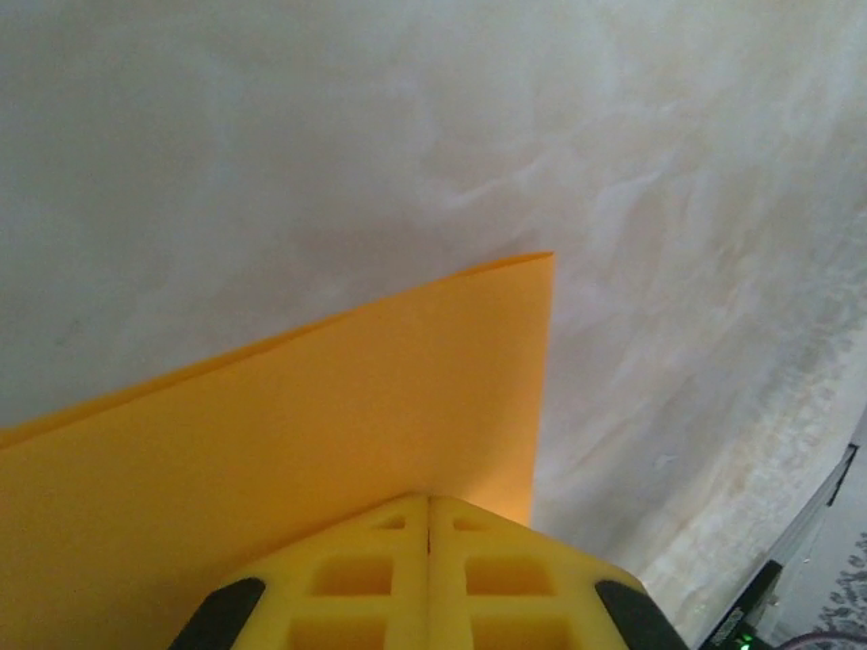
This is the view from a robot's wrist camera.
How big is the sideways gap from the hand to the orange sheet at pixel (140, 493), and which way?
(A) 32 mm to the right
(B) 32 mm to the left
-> B
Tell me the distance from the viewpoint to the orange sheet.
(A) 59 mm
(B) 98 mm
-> A
